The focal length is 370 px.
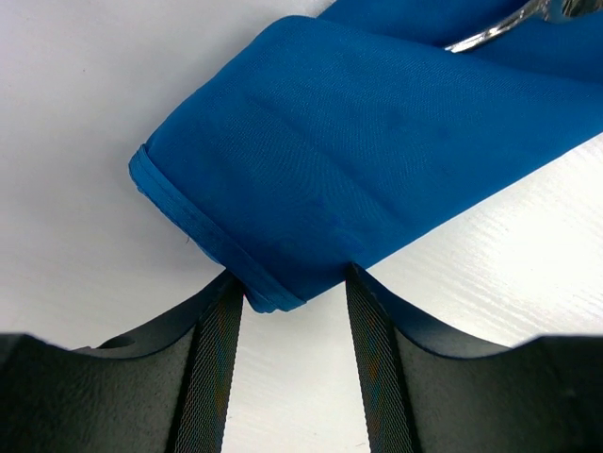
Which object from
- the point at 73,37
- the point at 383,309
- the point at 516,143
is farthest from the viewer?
the point at 516,143

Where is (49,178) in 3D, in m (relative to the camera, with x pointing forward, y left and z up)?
(0.135, 0.093, 0.018)

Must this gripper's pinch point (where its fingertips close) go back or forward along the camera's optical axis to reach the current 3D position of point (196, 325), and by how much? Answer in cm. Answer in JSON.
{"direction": "back", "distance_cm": 6.3}

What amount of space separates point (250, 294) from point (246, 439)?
0.328ft

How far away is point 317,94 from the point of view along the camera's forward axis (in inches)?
5.04

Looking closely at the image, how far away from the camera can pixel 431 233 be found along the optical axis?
0.535 feet

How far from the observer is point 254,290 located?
0.456ft

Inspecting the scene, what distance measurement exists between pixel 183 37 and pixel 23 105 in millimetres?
60

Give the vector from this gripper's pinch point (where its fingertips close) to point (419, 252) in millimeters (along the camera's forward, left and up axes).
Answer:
(16, -56, 8)

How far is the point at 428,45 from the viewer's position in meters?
0.130

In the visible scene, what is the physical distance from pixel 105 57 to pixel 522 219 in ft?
0.591

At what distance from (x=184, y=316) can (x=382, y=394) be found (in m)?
0.053

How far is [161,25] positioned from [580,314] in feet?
0.771

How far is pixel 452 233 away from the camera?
0.540 ft

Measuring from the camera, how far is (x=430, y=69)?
0.130 m

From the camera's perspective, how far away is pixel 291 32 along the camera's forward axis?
12.2cm

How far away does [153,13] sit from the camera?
0.121 m

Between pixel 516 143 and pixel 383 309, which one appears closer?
pixel 383 309

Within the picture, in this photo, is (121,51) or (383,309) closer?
(383,309)

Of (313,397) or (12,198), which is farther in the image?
(313,397)

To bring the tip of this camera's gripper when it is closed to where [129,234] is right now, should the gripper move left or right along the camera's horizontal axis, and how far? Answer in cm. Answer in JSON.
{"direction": "left", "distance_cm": 6.5}

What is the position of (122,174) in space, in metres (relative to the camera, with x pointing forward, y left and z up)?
(0.138, 0.068, 0.020)

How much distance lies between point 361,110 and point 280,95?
0.029m

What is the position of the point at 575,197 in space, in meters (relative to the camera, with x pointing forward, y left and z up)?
(0.167, -0.124, 0.014)

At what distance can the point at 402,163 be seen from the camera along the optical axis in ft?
0.454

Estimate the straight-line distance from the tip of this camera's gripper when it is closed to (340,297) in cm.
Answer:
3.2

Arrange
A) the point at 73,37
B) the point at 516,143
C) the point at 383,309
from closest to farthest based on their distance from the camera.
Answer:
1. the point at 383,309
2. the point at 73,37
3. the point at 516,143
